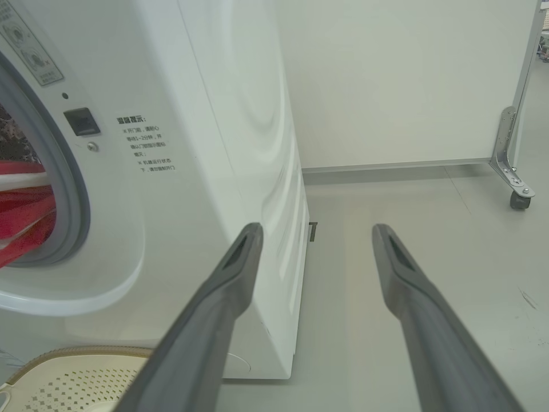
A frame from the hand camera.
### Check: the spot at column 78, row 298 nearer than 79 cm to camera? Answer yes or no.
yes

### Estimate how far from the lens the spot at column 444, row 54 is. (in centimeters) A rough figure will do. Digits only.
69

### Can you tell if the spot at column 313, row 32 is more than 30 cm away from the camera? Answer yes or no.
yes

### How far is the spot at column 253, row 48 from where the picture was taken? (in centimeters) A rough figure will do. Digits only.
41

